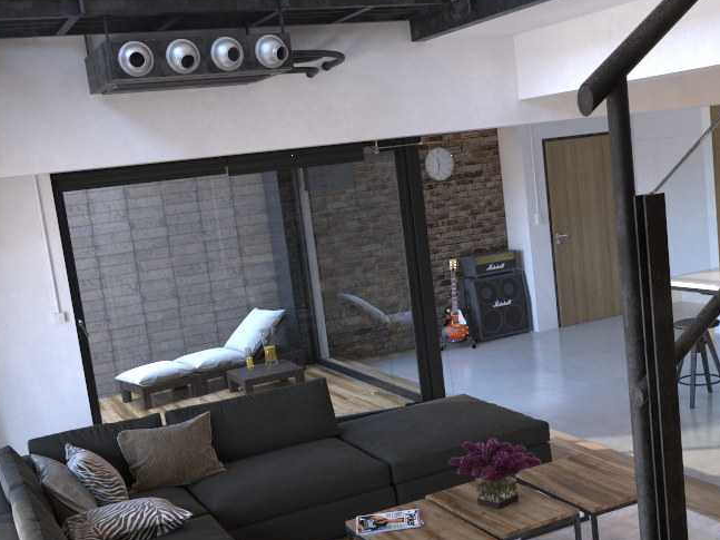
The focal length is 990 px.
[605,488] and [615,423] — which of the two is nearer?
[605,488]

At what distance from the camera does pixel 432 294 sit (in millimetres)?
7431

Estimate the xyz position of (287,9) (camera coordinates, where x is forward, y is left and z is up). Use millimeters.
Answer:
(5669, 400, 1458)

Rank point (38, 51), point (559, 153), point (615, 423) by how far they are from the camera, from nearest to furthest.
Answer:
point (38, 51) < point (615, 423) < point (559, 153)

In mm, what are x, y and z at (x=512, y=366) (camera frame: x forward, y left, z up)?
(9434, -1474, -936)

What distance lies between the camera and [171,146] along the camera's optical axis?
20.0ft

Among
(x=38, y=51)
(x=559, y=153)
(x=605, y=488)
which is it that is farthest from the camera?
(x=559, y=153)

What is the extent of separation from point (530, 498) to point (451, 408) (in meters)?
1.64

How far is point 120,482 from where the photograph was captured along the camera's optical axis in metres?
4.89

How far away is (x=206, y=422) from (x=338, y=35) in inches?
105

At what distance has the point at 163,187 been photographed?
7.16 metres

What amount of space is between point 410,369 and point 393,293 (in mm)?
598

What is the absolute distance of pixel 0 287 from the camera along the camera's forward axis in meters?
6.13

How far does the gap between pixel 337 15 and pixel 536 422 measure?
110 inches

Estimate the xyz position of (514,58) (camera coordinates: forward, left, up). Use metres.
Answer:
(7.02, -1.10, 1.50)

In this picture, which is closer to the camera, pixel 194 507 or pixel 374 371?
pixel 194 507

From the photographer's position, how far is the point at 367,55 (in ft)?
21.6

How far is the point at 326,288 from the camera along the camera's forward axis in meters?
7.36

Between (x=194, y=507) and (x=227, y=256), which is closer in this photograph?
(x=194, y=507)

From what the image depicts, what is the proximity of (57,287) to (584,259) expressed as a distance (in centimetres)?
661

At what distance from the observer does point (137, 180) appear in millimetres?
6487

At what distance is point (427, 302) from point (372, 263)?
512mm

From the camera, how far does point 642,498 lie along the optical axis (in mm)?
1148
